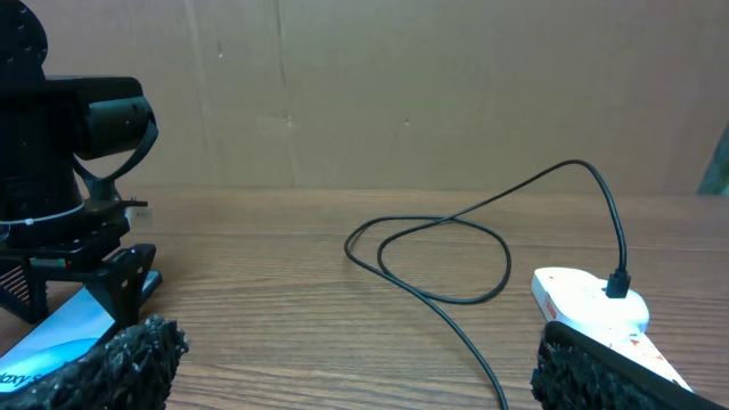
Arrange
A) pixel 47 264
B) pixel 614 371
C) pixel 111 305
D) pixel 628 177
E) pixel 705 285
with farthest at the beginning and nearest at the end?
pixel 628 177 > pixel 705 285 > pixel 111 305 > pixel 47 264 > pixel 614 371

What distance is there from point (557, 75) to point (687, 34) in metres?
0.164

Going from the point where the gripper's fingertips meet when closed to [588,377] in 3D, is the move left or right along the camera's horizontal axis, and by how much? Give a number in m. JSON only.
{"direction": "right", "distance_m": 0.047}

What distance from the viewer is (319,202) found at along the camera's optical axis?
0.595 meters

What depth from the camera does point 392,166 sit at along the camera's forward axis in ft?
2.002

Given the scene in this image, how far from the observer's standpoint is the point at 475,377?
0.294 metres

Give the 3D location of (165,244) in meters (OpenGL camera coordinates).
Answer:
(-0.260, -0.054, -0.488)

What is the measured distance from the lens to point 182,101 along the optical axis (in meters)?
0.592

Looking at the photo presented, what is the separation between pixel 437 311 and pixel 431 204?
0.814 feet

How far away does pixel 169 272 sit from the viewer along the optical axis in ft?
1.419

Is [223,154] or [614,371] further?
[223,154]

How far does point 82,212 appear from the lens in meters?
0.313

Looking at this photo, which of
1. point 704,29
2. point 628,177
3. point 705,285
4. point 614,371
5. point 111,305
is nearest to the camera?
point 614,371

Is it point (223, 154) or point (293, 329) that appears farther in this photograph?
point (223, 154)

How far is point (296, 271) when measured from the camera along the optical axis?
1.403ft

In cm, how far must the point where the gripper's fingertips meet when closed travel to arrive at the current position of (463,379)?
23.7

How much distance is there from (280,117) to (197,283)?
0.958 ft

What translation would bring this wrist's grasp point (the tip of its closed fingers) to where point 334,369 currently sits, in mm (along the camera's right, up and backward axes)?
(-22, -102, -210)

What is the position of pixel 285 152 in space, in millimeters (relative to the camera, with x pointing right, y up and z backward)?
(-126, 86, -615)

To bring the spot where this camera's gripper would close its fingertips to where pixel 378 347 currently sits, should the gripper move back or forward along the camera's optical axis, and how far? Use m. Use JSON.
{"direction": "forward", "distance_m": 0.229}

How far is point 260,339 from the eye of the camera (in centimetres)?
33.6

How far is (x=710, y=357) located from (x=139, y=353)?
1.373 ft

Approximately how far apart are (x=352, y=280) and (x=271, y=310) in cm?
9.2

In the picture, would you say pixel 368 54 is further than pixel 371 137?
No

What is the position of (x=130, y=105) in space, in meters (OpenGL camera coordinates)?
(-0.200, 0.085, -0.317)

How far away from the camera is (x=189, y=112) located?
1.964ft

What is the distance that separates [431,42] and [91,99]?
0.415 meters
